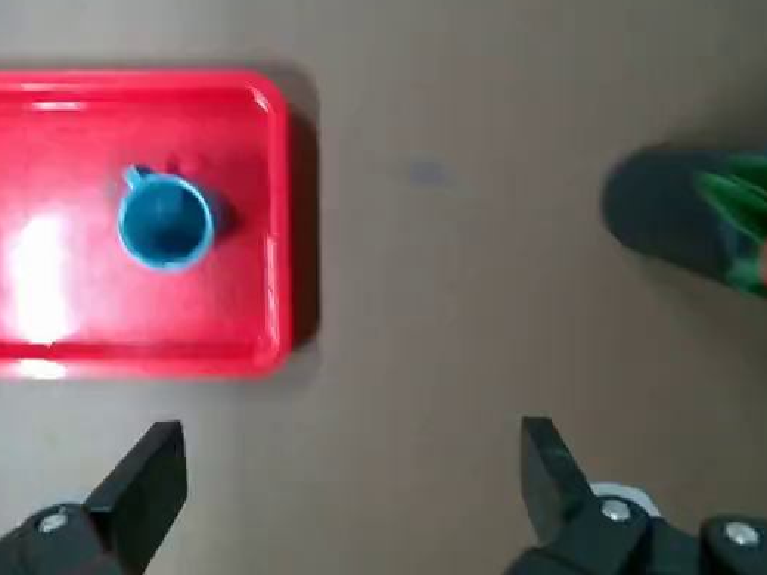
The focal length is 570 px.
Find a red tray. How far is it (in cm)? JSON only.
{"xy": [78, 149], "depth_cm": 51.1}
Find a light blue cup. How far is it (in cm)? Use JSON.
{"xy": [165, 224], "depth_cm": 50.7}
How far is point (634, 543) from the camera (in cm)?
8.8
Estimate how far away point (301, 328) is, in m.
0.531
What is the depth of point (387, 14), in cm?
49.9
